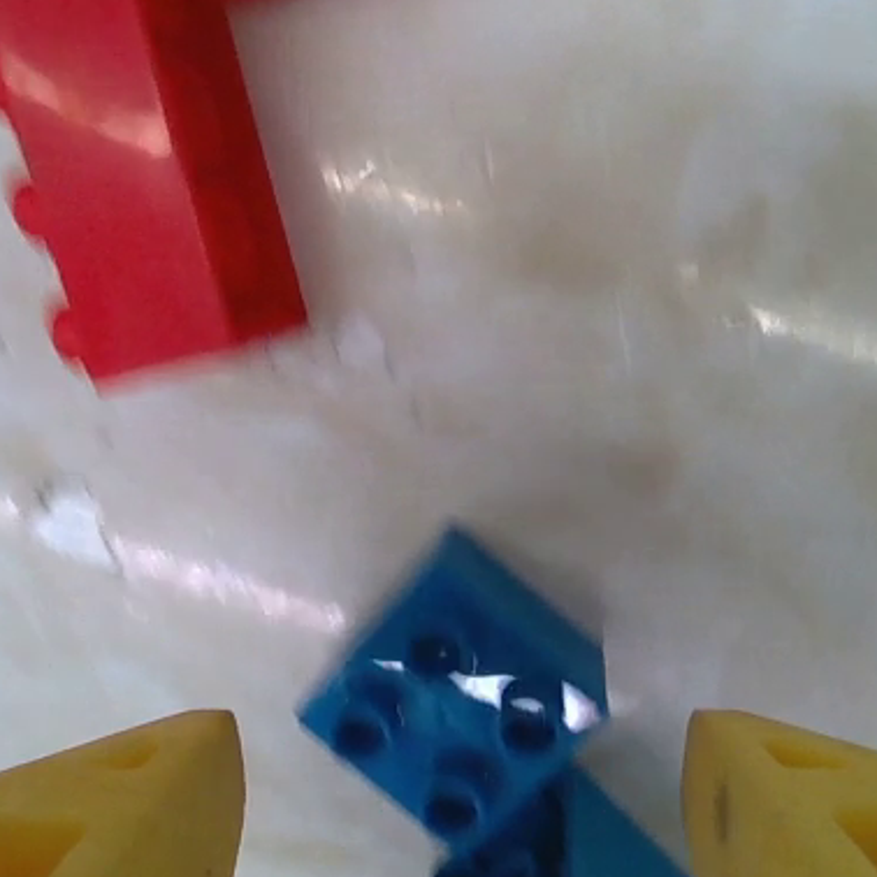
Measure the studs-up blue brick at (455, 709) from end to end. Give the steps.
Actual size ≈ 3.4 cm
Edges: (386, 792), (544, 604)
Size in pixels = sqrt((544 - 386)^2 + (792 - 604)^2) = 246 px
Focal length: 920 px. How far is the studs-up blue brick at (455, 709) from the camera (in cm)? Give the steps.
Distance = focal length * actual size / size in pixels = 920 * 3.4 / 246 = 12.7 cm
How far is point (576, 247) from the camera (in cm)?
13.0
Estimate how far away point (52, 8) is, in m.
0.102
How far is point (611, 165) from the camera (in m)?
0.128
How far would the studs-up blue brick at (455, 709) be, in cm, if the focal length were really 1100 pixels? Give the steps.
Distance = focal length * actual size / size in pixels = 1100 * 3.4 / 246 = 15.2 cm
